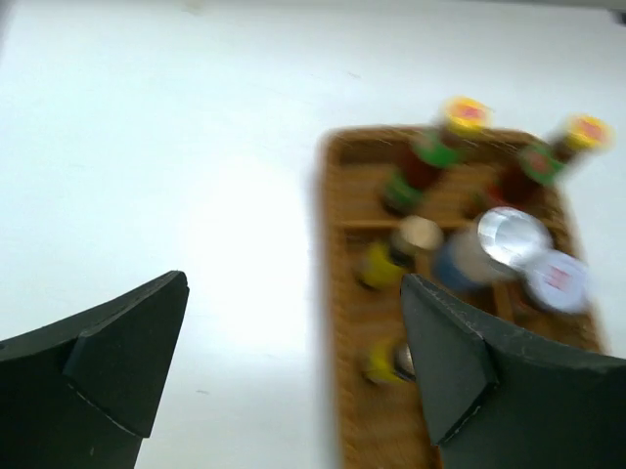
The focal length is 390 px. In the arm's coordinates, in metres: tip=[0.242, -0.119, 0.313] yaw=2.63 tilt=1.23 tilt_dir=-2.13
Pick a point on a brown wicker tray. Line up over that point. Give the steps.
Brown wicker tray: at (383, 435)
Spot straight below the gripper: (267, 343)
Error right in the image ≈ 0.126 m
Error up in the image ≈ -0.094 m
Image right, in the arm's axes = (cos(yaw), sin(yaw)) = (cos(2.63), sin(2.63)) = (-0.872, 0.490)
Image up, in the arm's axes = (-sin(yaw), cos(yaw)) = (-0.490, -0.872)
Move = error right × image right + error up × image up = 0.126 × (-0.872, 0.490) + (-0.094) × (-0.490, -0.872) = (-0.064, 0.144) m
New position = tip + move = (0.242, -0.119) + (-0.064, 0.144) = (0.178, 0.025) m
Distance to move = √((-0.064)² + 0.144²) = 0.158 m
Lined up before moving (within 0.02 m)? 0.158 ≥ 0.02, so no
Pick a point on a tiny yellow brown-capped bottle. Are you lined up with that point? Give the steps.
Tiny yellow brown-capped bottle: at (387, 259)
Spot straight below the gripper: (267, 343)
Error right in the image ≈ 0.112 m
Error up in the image ≈ 0.074 m
Image right, in the arm's axes = (cos(yaw), sin(yaw)) = (cos(2.63), sin(2.63)) = (-0.872, 0.490)
Image up, in the arm's axes = (-sin(yaw), cos(yaw)) = (-0.490, -0.872)
Move = error right × image right + error up × image up = 0.112 × (-0.872, 0.490) + 0.074 × (-0.490, -0.872) = (-0.134, -0.010) m
New position = tip + move = (0.242, -0.119) + (-0.134, -0.010) = (0.108, -0.129) m
Distance to move = √((-0.134)² + (-0.010)²) = 0.134 m
Lined up (within 0.02 m)? 0.134 ≥ 0.02, so no
